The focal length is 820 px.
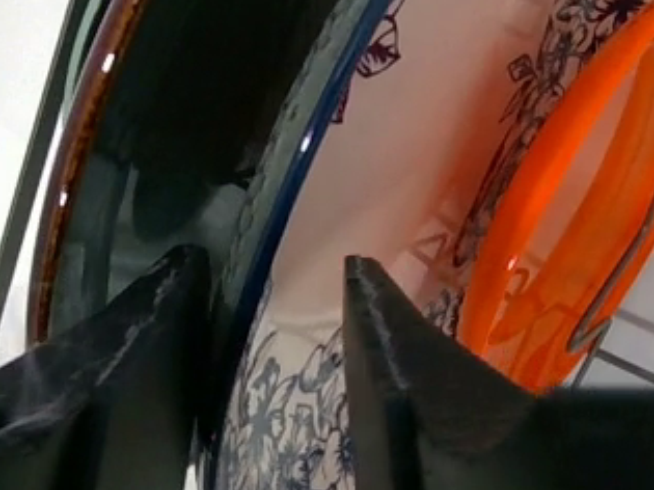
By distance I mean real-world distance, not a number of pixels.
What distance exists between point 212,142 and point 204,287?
0.96 inches

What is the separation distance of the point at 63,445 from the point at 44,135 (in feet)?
1.10

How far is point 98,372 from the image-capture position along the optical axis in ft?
0.29

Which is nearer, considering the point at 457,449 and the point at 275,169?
the point at 457,449

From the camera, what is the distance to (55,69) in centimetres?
36.4

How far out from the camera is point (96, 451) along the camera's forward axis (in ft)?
0.23

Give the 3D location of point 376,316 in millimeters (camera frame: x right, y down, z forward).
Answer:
(6, 9, 108)

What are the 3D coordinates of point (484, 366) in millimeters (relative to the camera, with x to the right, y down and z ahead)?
(17, 13, 92)

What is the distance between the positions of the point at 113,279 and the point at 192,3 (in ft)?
0.15

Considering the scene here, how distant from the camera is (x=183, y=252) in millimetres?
138

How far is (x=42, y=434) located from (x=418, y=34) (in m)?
0.12

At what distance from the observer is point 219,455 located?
13.2cm

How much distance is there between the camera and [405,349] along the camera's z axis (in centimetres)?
9.7

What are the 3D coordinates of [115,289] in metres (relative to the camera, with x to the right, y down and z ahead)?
(-0.034, 0.007, 0.133)

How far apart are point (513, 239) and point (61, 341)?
11.1cm

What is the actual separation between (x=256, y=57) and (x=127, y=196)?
0.03 meters

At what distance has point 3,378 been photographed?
8.6 centimetres

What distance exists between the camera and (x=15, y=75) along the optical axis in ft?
1.22

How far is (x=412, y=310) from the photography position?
0.361 ft
